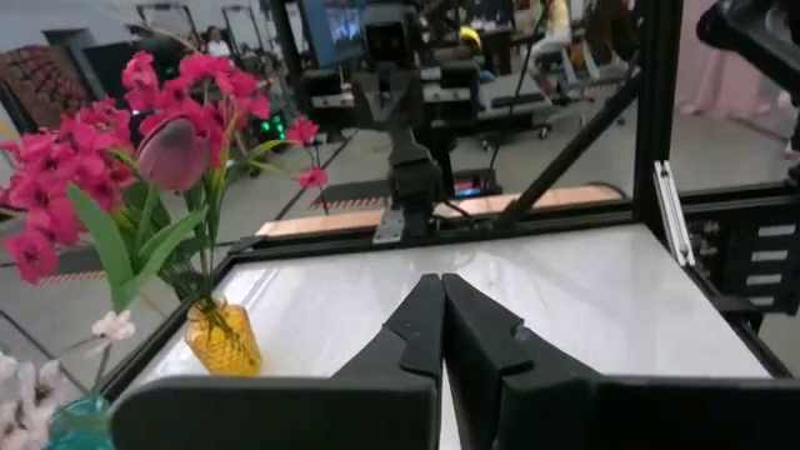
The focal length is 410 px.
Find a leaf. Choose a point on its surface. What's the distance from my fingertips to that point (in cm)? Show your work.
Where the fingertips would meet: pixel (440, 299), depth ≈ 11.0 cm
Leaf: pixel (109, 244), depth ≈ 24.4 cm
Forward = object depth - fingertip depth = 24.4 - 11.0 = 13.4 cm
Right of the fingertips ≈ -18.9 cm
Down from the fingertips ≈ -1.0 cm
Distance = sqrt(forward^2 + right^2 + down^2) = sqrt(13.4^2 + (-18.9)^2 + (-1.0)^2) = 23.2 cm
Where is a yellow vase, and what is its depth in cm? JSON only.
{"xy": [220, 339], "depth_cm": 47.1}
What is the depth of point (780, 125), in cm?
302.9
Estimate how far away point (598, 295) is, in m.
0.516
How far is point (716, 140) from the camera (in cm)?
301.5
